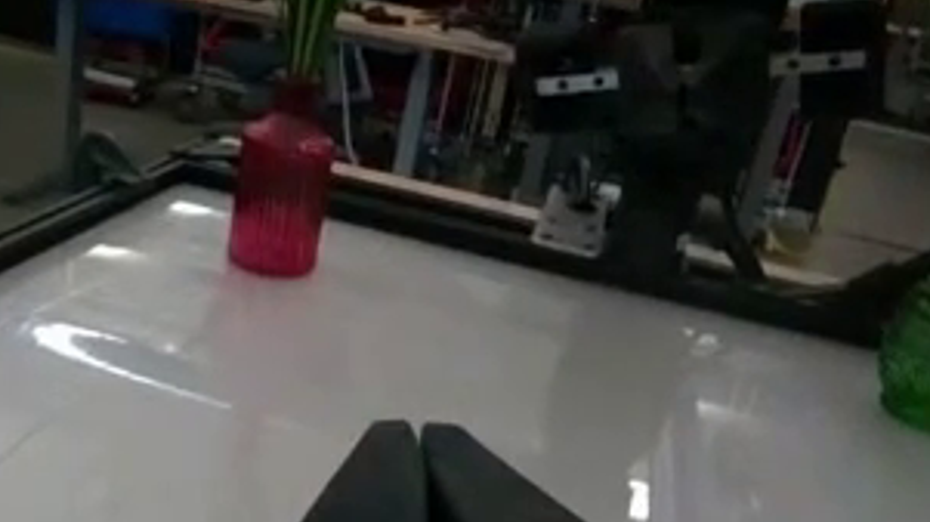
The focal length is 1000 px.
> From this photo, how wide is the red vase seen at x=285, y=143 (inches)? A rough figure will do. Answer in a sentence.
The width of the red vase seen at x=285, y=143 is 2 in.
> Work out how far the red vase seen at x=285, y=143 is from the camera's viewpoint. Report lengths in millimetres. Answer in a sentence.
The range from the camera to the red vase seen at x=285, y=143 is 622 mm.
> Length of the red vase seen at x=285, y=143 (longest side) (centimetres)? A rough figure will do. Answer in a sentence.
Along its longest axis, the red vase seen at x=285, y=143 measures 13 cm.
